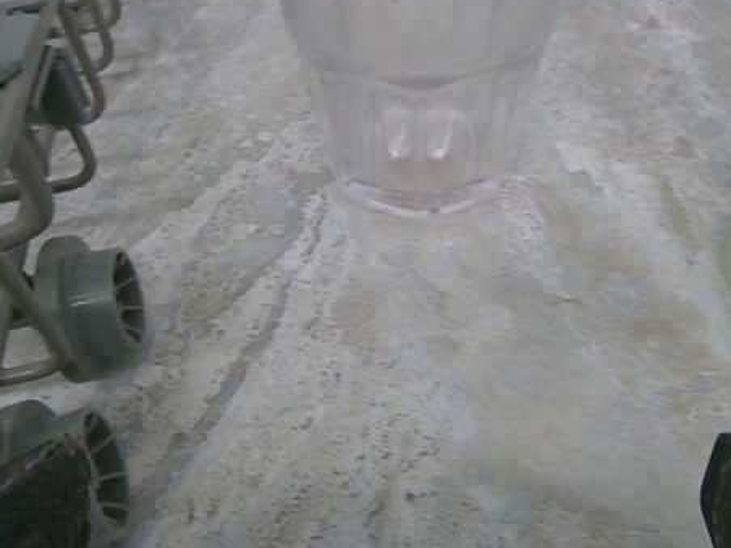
larger camera distance pixel (x=665, y=288) or pixel (x=316, y=131):
pixel (x=316, y=131)
pixel (x=376, y=345) camera distance (meters):
0.168
pixel (x=419, y=33) camera range (meters):
0.146
pixel (x=338, y=131) distance from viewpoint (meters):
0.189
depth at pixel (x=397, y=59) (meters):
0.154
pixel (x=463, y=411) observed depth (meters):
0.154
